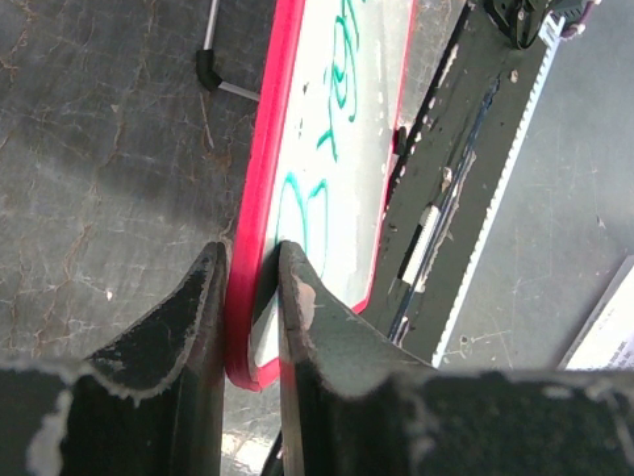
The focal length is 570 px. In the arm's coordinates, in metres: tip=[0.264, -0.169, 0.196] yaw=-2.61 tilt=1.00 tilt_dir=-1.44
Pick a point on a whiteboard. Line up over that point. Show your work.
Whiteboard: pixel (317, 172)
Spot straight below the gripper: (72, 219)
Gap right in the picture ≈ 0.027 m
Gap up in the picture ≈ 0.022 m
Picture right, in the arm's axes = (cos(yaw), sin(yaw)) = (cos(-2.61), sin(-2.61)) = (-0.862, -0.507)
Picture up, in the arm's axes = (-sin(yaw), cos(yaw)) = (0.507, -0.862)
Move = gap right × picture right + gap up × picture up = 0.027 × (-0.862, -0.507) + 0.022 × (0.507, -0.862) = (-0.012, -0.033) m
Goal = tip + move = (0.264, -0.169) + (-0.012, -0.033) = (0.252, -0.202) m
Length of the move = √((-0.012)² + (-0.033)²) = 0.035 m
Lined up before the move (within 0.02 m)? 0.035 ≥ 0.02, so no
